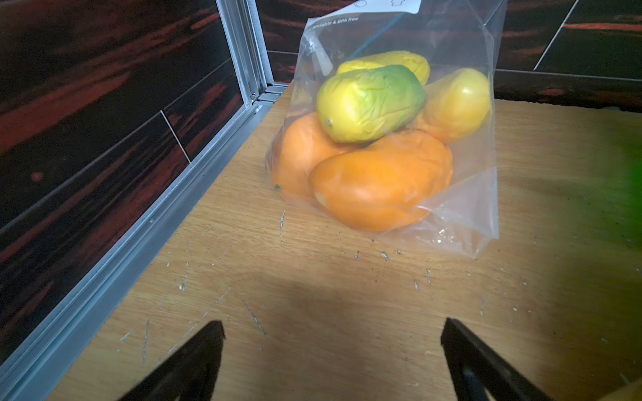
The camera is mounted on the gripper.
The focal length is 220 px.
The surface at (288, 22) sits 35.1 cm from the camera.
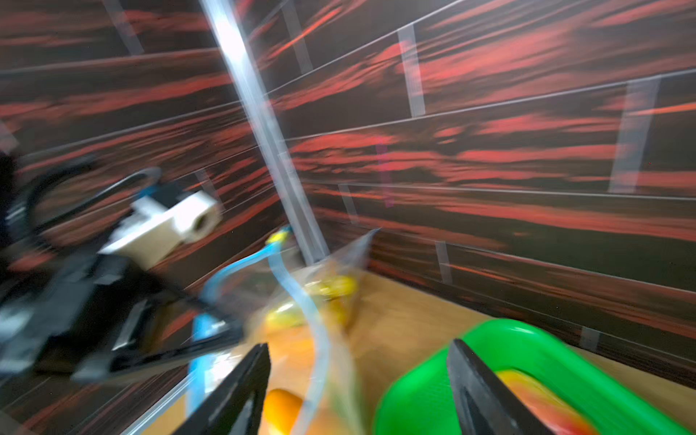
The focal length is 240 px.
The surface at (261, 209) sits 71.1 cm from the camera.
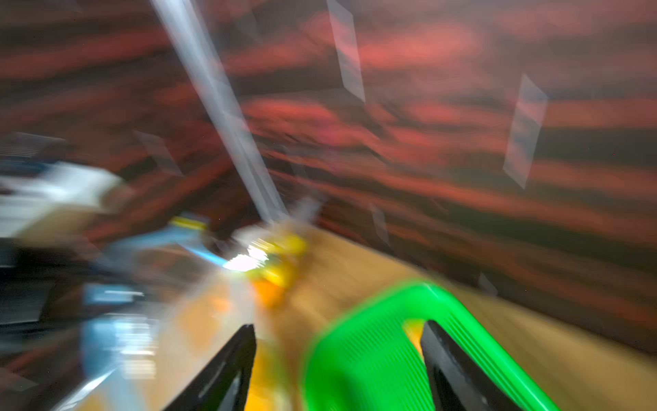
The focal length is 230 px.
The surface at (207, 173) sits 68.1 cm from the camera.
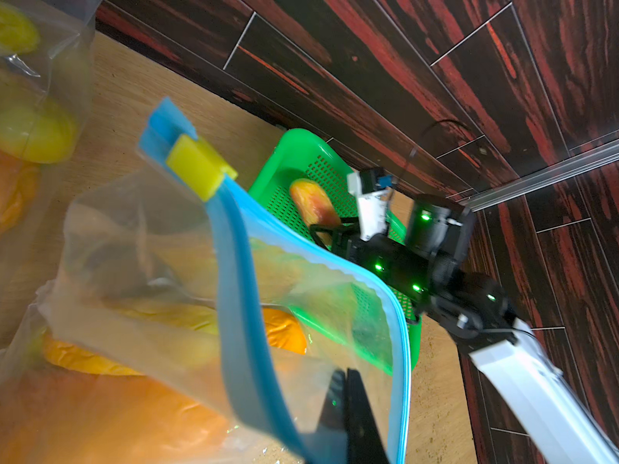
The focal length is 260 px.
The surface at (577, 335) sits 52.3 cm from the camera.
